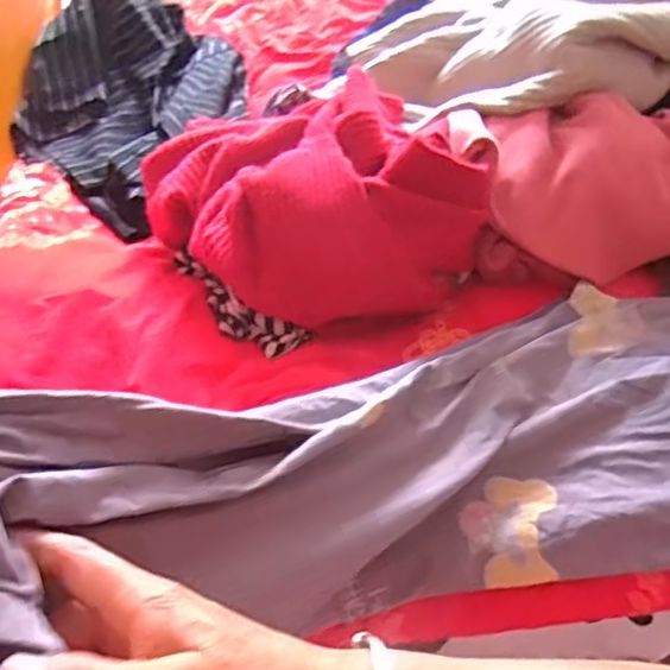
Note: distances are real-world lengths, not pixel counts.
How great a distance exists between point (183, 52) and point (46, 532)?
0.951 meters

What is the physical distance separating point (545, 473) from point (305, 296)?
10.08 inches

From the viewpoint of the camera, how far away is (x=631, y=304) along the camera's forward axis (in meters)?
0.613

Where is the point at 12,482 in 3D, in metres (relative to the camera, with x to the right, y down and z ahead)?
(-0.124, 0.057, 0.266)

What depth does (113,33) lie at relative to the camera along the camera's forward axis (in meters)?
1.042

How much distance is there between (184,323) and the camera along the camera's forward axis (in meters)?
0.671

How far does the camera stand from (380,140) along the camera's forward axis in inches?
26.46

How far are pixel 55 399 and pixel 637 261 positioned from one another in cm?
54.0

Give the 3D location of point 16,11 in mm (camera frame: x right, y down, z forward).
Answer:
(-501, -508, 1085)

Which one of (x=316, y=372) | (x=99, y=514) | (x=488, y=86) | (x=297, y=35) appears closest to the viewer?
(x=99, y=514)

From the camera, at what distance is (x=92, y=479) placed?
29.3cm

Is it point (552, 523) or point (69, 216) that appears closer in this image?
point (552, 523)

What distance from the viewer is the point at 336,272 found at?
622 mm

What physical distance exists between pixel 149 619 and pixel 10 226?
0.607 m

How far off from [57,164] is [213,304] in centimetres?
36.6

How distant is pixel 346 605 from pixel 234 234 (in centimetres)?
33.6

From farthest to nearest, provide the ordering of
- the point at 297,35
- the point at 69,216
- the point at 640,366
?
1. the point at 297,35
2. the point at 69,216
3. the point at 640,366

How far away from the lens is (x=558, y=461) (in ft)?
1.689

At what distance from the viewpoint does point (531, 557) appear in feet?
1.556

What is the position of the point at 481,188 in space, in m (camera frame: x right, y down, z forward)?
(0.130, -0.130, 0.611)

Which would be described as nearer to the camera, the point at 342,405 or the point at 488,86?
the point at 342,405

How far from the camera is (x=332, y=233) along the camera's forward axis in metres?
0.615

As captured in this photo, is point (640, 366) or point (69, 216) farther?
point (69, 216)
